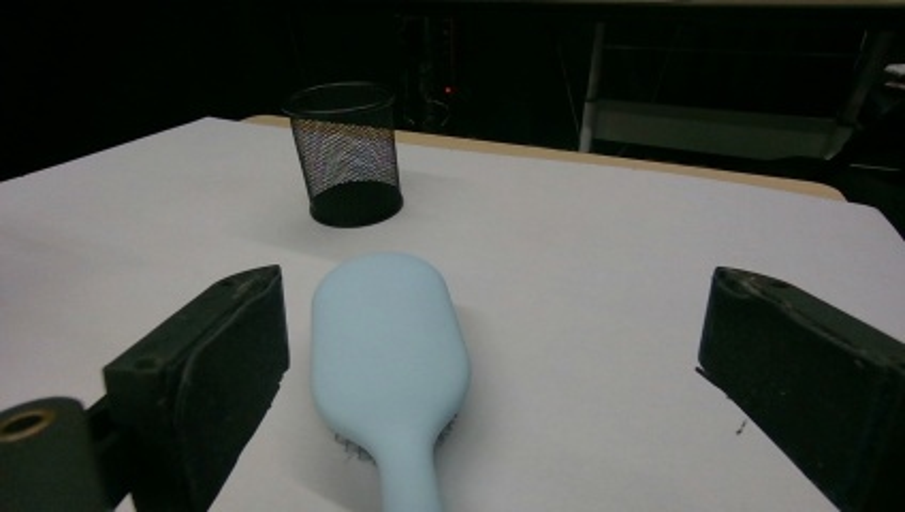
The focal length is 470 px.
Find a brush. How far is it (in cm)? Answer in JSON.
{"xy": [391, 368], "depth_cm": 19.6}
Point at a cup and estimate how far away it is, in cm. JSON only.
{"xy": [340, 112], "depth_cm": 33.1}
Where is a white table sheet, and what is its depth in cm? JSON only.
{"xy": [577, 250], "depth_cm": 34.4}
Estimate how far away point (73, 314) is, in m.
0.297
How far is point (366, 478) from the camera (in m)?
0.197
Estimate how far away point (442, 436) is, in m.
0.212
